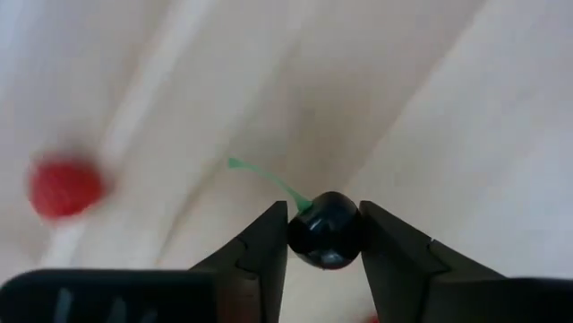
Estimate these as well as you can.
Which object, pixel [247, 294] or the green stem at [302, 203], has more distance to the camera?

The green stem at [302, 203]

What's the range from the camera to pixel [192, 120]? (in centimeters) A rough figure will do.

Approximately 11cm

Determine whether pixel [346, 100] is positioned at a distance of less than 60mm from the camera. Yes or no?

No

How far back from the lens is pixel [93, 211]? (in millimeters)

Approximately 115mm

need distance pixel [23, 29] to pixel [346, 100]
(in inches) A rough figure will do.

Approximately 5in

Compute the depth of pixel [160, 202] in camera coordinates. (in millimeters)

Approximately 114mm

